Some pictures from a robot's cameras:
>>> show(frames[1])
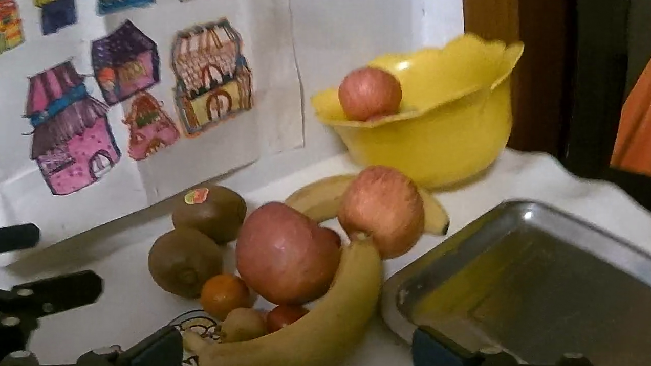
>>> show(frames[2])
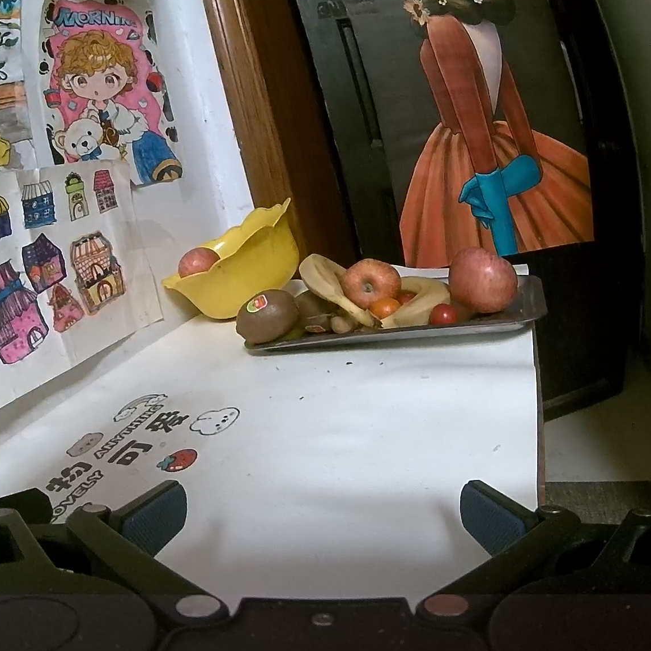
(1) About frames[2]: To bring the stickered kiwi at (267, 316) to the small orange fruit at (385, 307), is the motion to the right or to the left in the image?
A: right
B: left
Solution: A
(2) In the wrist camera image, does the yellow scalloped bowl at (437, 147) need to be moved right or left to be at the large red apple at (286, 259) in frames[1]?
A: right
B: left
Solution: B
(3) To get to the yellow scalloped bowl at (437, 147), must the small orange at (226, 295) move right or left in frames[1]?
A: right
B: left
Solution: A
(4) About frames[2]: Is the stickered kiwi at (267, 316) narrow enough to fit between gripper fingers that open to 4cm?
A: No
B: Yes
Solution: A
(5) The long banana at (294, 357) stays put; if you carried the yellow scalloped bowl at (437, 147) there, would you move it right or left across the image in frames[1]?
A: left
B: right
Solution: A
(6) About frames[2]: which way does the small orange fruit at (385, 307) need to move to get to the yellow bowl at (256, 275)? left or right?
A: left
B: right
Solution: A
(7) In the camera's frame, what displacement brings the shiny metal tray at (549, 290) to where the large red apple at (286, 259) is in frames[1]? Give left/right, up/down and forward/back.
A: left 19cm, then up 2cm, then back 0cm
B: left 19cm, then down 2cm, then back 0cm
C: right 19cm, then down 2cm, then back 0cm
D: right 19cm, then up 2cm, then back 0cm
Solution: A
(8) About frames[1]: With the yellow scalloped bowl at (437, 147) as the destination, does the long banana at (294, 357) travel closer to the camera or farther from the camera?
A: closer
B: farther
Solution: B
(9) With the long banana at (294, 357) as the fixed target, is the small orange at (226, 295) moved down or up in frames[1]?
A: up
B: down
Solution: B
